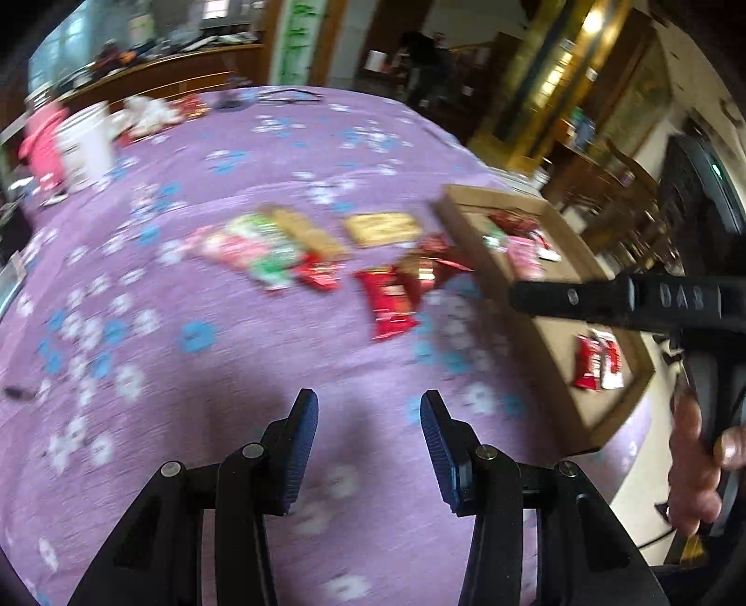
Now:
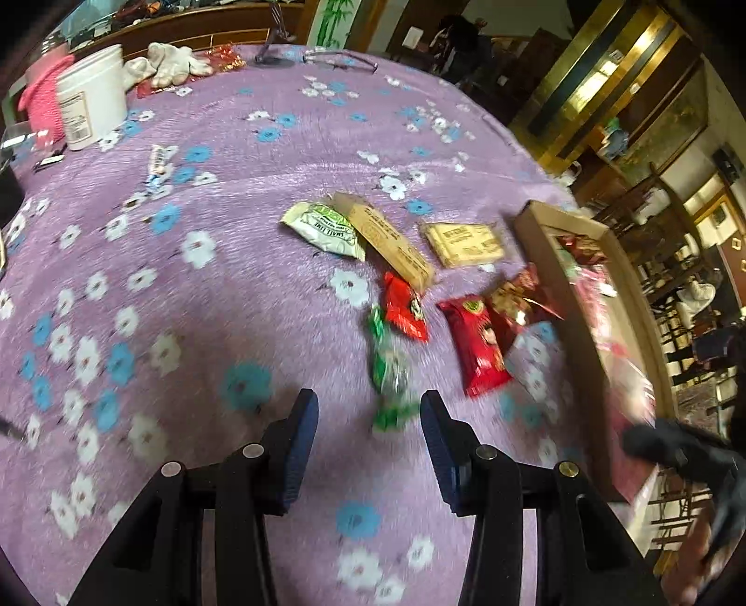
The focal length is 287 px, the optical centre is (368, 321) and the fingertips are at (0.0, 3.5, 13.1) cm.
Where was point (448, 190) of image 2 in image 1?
[373, 191]
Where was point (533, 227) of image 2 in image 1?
[449, 206]
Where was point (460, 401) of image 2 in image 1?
[372, 346]
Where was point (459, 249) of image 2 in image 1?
[374, 231]
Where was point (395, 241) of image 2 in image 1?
[311, 232]
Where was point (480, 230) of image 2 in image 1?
[397, 215]
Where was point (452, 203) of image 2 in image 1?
[374, 200]
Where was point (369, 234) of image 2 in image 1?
[291, 230]
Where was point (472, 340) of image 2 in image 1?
[376, 295]
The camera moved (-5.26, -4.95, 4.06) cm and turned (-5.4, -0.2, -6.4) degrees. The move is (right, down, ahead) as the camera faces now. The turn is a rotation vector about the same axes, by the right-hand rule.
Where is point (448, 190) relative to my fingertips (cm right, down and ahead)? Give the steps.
Same point in image 1: (373, 191)
Lens distortion: too large to triangulate
Estimated depth ≈ 25.1 cm
Right of the camera ≈ 7.8 cm
Down from the camera ≈ -12.7 cm
From the fingertips = (right, down, depth) − fingertips = (7.8, -12.7, 25.1) − (0.0, 3.5, 13.1) = (7.8, -16.2, 12.0) cm
Would the fingertips close on that exact spot? no
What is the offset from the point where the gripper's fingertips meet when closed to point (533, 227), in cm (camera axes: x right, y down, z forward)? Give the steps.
Same point in image 1: (449, 206)
Lens distortion: too large to triangulate
Estimated depth ≈ 23.1 cm
Right of the camera ≈ 15.7 cm
Down from the camera ≈ -9.0 cm
From the fingertips = (right, down, depth) − fingertips = (15.7, -9.0, 23.1) − (0.0, 3.5, 13.1) = (15.7, -12.5, 10.0) cm
Would the fingertips close on that exact spot? no
